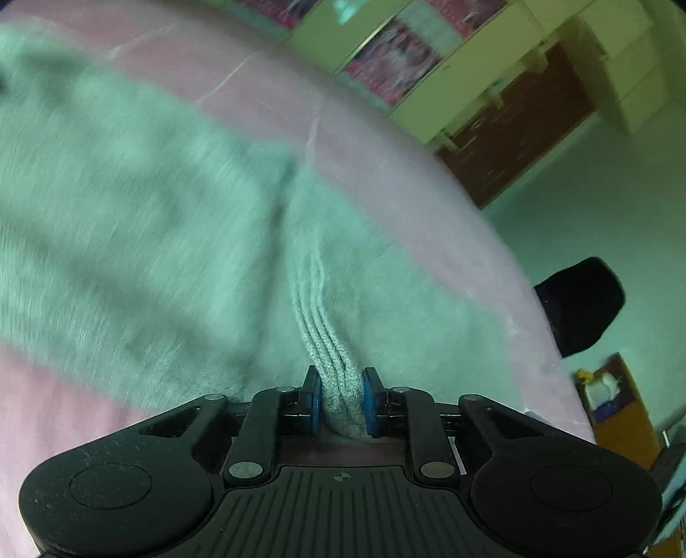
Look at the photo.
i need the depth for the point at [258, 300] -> 6.1 inches
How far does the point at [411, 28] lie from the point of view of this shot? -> 59.7 inches
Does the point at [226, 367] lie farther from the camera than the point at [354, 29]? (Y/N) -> N
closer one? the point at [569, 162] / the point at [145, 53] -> the point at [145, 53]
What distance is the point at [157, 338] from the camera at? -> 4.4 inches
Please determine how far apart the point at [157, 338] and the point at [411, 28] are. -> 84.0 inches
